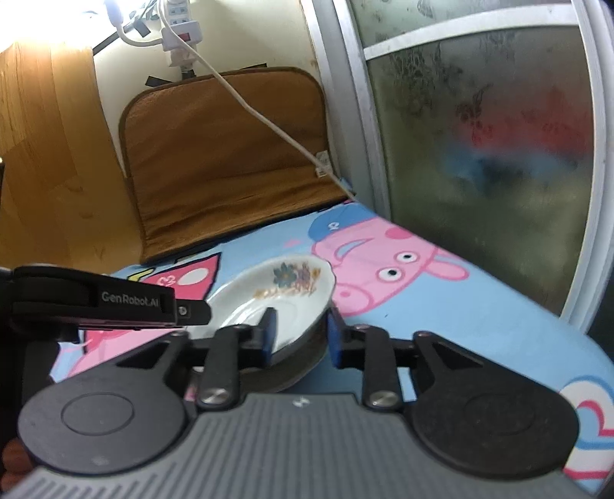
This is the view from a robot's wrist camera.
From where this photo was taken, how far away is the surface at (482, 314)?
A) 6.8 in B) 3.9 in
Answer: A
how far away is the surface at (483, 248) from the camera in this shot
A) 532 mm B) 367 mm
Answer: B
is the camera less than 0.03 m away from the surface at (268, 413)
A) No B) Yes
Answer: A
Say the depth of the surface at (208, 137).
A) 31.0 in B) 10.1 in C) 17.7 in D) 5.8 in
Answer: C
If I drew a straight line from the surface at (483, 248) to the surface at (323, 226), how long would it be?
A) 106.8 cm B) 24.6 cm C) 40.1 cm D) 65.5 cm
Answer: B
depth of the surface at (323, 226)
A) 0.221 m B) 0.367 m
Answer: B
